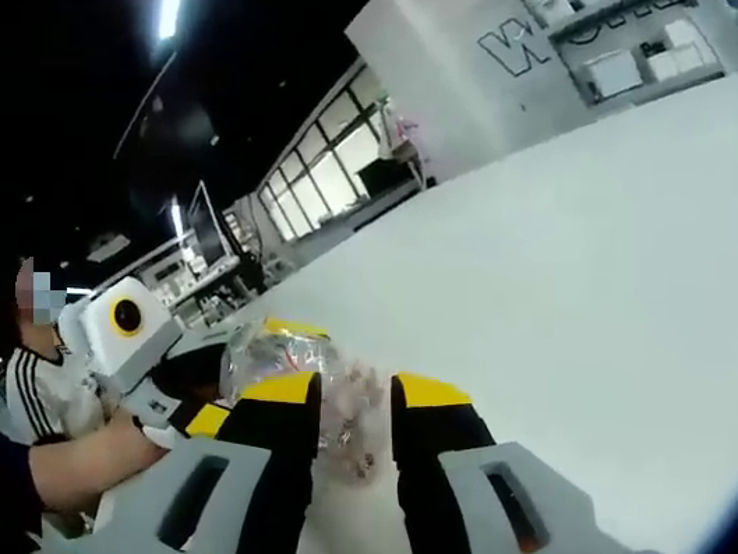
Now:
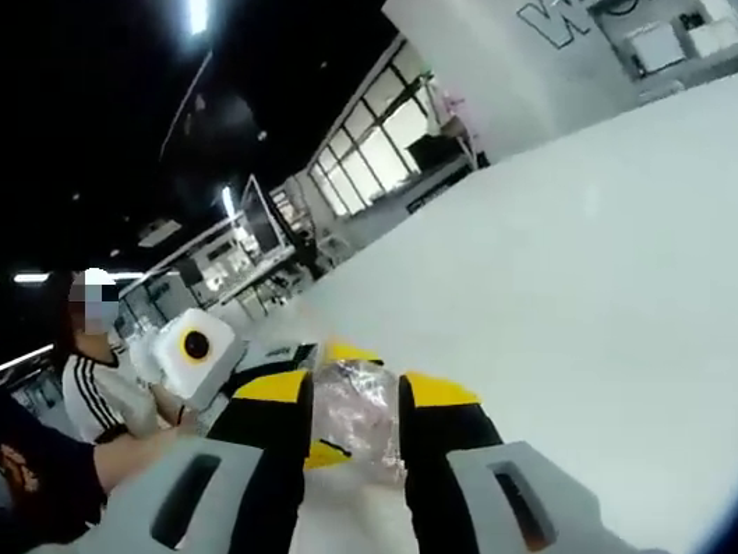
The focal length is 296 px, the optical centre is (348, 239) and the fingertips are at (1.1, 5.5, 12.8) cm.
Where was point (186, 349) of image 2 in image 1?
[115, 319]
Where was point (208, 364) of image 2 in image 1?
[138, 340]
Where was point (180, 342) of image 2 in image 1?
[110, 311]
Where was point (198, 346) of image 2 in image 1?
[129, 318]
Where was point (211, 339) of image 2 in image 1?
[144, 311]
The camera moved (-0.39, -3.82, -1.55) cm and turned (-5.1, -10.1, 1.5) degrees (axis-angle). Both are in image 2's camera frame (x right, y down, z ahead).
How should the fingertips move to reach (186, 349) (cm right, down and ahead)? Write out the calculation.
In image 1: (115, 319)
Lens distortion: significant, but it mostly cancels in the depth
Corrected for the turn = (115, 319) rotated by (5.1, 10.1, -1.5) degrees = (195, 289)
Shift in y = 289 − 349 = -60 px
Pixels from centre = 289 − 239 = 50 px
Depth = (focal length × move down − pixels from centre × move ahead) / shift = (296 × (-3.82) − 50 × (-1.55)) / (-60) = (-1130.72 − (-77.5)) / (-60) = -1053.22 / (-60) = 17.6 cm
Right of the camera ≈ -11.5 cm
Down from the camera ≈ 7.7 cm
From the fingertips = (right, down, depth) − fingertips = (-11.5, 7.7, 17.6) − (1.1, 5.5, 12.8) = (-12.6, 2.2, 4.8) cm
Would closing now pinch that exact spot? no
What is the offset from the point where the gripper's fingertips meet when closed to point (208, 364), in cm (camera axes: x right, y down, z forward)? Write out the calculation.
In image 1: (138, 340)
Lens distortion: significant, but it mostly cancels in the depth
Corrected for the turn = (138, 340) rotated by (5.1, 10.1, -1.5) degrees = (214, 307)
Shift in y = 307 − 364 = -57 px
Pixels from centre = 307 − 239 = 68 px
Depth = (focal length × move down − pixels from centre × move ahead) / shift = (296 × (-3.82) − 68 × (-1.55)) / (-57) = (-1130.72 − (-105.4)) / (-57) = -1025.32 / (-57) = 18.0 cm
Right of the camera ≈ -10.0 cm
Down from the camera ≈ 8.9 cm
From the fingertips = (right, down, depth) − fingertips = (-10.0, 8.9, 18.0) − (1.1, 5.5, 12.8) = (-11.1, 3.4, 5.2) cm
Would closing now pinch that exact spot? no
